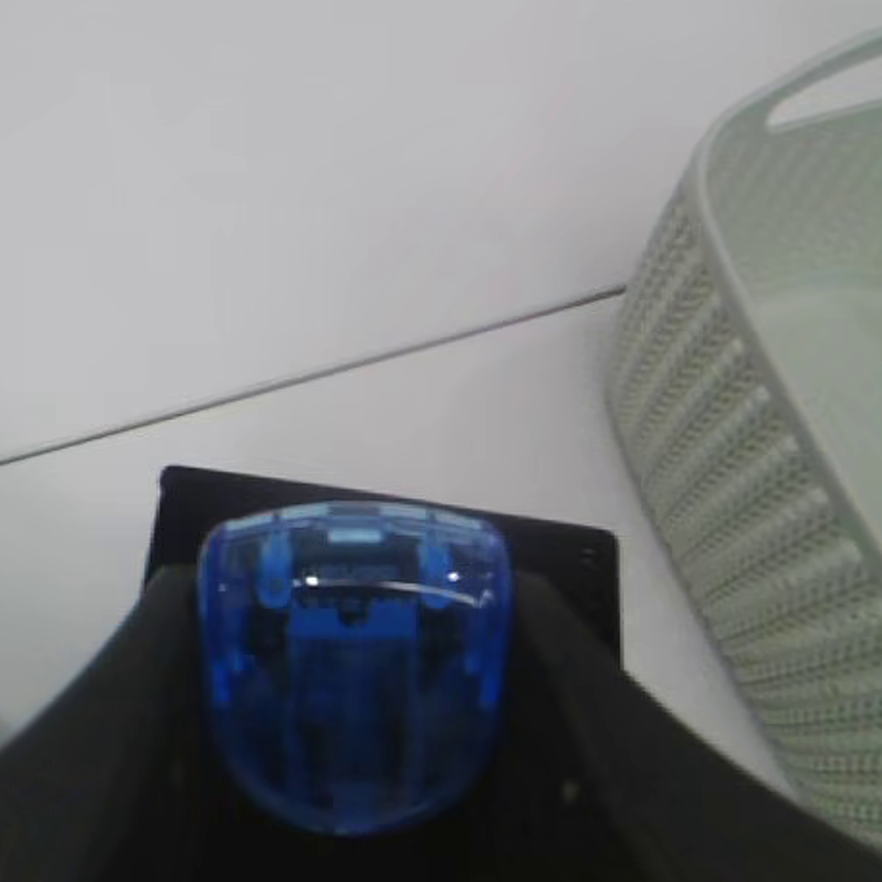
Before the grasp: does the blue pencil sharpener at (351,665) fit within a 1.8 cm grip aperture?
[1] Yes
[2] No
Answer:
[2] No
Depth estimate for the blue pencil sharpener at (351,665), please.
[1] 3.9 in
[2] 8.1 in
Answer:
[1] 3.9 in
